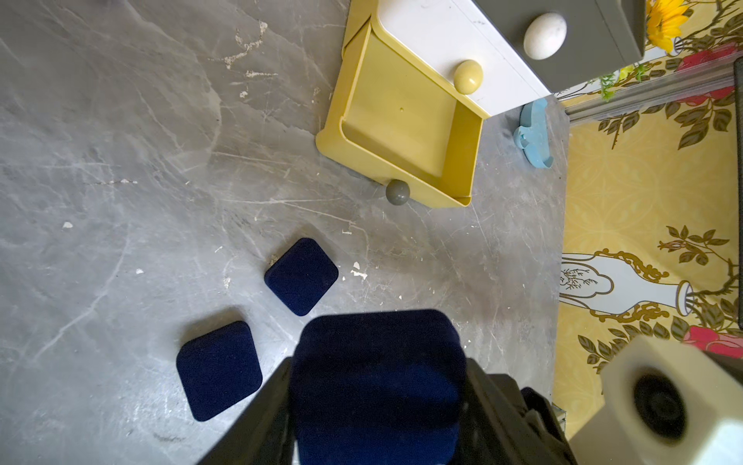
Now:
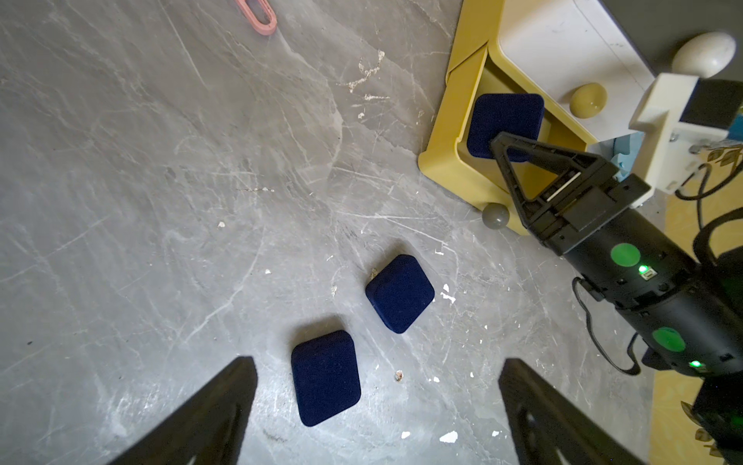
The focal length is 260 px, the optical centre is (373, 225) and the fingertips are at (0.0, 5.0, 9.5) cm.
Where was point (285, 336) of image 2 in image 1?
[170, 335]
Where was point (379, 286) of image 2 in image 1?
[276, 273]
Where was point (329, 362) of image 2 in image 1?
[220, 355]
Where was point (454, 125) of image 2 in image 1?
[341, 103]
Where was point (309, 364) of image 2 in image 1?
[195, 361]
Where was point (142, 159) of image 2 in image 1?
out of view
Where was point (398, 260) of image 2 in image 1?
[298, 244]
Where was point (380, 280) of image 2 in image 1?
[279, 266]
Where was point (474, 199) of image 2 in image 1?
[379, 177]
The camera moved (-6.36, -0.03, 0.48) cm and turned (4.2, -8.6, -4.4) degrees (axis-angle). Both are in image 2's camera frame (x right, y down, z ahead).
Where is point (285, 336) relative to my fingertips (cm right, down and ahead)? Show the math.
Same point in image 1: (170, 335)
Lens distortion: small
With the camera's turn undone = (170, 335) rotated by (-4.2, 8.6, 4.4) degrees = (214, 332)
Parallax in x = 214 - 285 = -71 px
Pixels from centre = 214 - 373 = -159 px
Depth = (focal length * move right - pixels from centre * move ahead) / parallax = (260 * (-6.36) - (-159) * 0.48) / (-71) = (-1653.6 - (-76.32)) / (-71) = -1577.28 / (-71) = 22.2 cm
Right of the camera ≈ -7.5 cm
Down from the camera ≈ 8.8 cm
Offset = (right, down, depth) - fingertips = (-7.5, 8.8, 22.2) - (0.0, 5.0, 9.5) = (-7.5, 3.8, 12.7) cm
Between the fingers? no
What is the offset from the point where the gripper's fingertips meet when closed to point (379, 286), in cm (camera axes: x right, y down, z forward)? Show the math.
Same point in image 1: (276, 273)
Lens distortion: small
With the camera's turn undone = (276, 273) rotated by (-4.2, 8.6, 4.4) degrees = (313, 284)
Parallax in x = 313 - 379 = -66 px
Pixels from centre = 313 - 373 = -60 px
Depth = (focal length * move right - pixels from centre * move ahead) / parallax = (260 * (-6.36) - (-60) * 0.48) / (-66) = (-1653.6 - (-28.8)) / (-66) = -1624.8 / (-66) = 24.6 cm
Right of the camera ≈ 0.6 cm
Down from the camera ≈ 5.4 cm
Offset = (right, down, depth) - fingertips = (0.6, 5.4, 24.6) - (0.0, 5.0, 9.5) = (0.6, 0.4, 15.1) cm
Between the fingers? no
